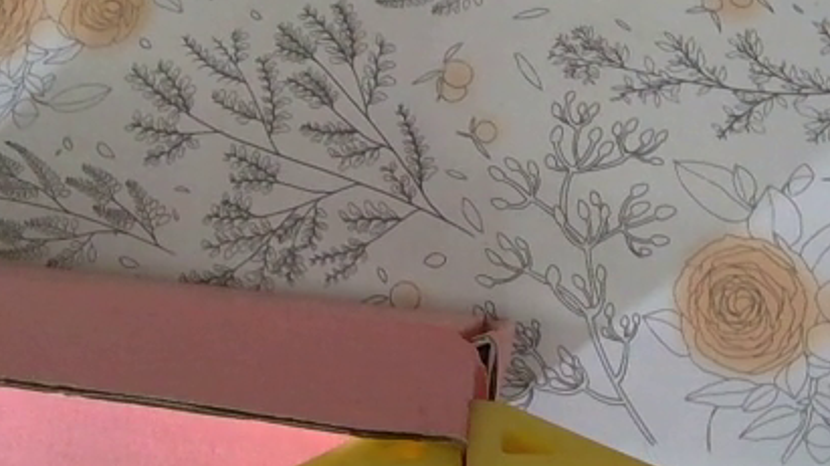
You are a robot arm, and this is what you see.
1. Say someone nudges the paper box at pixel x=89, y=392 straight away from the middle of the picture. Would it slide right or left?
left
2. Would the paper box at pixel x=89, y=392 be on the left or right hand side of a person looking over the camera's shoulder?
left
